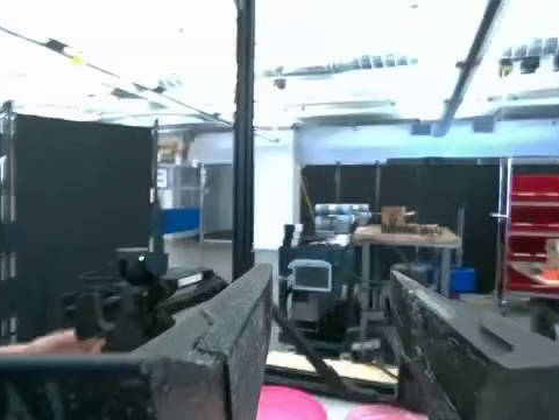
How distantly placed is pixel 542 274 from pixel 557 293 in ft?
0.853

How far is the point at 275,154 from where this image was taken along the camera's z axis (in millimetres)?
4881

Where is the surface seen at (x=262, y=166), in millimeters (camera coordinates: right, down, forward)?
(-216, -565, 4898)

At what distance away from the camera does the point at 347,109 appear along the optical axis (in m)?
4.640

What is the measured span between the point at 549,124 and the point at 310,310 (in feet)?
11.335

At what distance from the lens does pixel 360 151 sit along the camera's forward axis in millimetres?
4639

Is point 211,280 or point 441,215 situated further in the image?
point 441,215

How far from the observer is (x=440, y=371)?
0.242 ft

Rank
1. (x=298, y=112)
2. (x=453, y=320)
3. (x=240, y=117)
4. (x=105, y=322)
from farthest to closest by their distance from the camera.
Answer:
(x=298, y=112)
(x=240, y=117)
(x=105, y=322)
(x=453, y=320)

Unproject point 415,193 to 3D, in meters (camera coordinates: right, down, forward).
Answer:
(1.428, -0.177, 3.912)

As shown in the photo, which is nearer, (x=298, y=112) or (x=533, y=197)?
(x=533, y=197)

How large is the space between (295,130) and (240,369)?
4933 millimetres

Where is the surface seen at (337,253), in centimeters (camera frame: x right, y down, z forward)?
(41.6, 31.5, 269.9)

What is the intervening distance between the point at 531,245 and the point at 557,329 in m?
0.997

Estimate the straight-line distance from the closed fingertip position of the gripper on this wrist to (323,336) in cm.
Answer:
298.5

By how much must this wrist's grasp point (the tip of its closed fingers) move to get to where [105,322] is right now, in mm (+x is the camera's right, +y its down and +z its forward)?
(-344, 195, 609)

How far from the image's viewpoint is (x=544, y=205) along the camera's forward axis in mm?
3174

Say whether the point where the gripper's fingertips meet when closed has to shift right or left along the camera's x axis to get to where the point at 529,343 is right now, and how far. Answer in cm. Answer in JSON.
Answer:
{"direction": "right", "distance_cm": 2.7}

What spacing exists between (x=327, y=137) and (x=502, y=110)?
2021 millimetres

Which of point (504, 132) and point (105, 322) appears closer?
point (105, 322)

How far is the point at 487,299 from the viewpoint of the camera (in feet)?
11.821

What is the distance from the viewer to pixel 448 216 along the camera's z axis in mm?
3798

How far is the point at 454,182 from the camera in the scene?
3.813 meters

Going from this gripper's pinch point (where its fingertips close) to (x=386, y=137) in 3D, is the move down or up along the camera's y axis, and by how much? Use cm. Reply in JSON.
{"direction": "up", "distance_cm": 91.0}

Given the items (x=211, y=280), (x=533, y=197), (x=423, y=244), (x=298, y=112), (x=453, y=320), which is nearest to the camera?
(x=453, y=320)

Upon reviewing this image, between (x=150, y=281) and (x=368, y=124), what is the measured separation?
13.776 ft

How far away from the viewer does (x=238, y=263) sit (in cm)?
79.4
